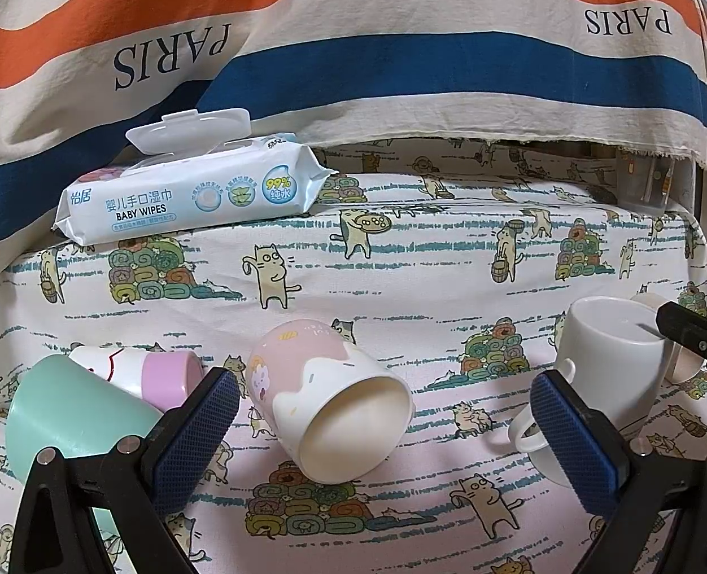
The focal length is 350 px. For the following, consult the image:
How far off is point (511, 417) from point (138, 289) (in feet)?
1.033

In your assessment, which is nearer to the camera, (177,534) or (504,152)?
(177,534)

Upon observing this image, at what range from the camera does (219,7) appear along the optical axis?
217mm

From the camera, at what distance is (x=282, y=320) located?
27.0 cm

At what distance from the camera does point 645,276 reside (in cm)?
34.0

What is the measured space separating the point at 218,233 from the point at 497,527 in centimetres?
26.7

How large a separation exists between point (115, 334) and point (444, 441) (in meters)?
0.279

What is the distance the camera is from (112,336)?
245 mm

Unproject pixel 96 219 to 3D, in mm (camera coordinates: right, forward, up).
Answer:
(-187, 198, 45)

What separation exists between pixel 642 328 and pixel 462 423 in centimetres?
15.4

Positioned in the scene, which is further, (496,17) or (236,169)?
(496,17)

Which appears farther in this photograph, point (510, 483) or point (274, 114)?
point (274, 114)

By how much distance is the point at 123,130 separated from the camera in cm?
22.9

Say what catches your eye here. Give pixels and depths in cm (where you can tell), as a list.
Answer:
- cat-print worktop (441,254): 27.3 cm
- pink cup (328,402)

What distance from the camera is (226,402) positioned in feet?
0.342

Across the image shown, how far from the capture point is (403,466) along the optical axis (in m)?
0.213

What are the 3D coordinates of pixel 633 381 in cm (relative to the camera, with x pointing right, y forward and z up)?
(15.0, 13.8, -5.4)

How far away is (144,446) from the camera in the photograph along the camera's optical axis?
68mm
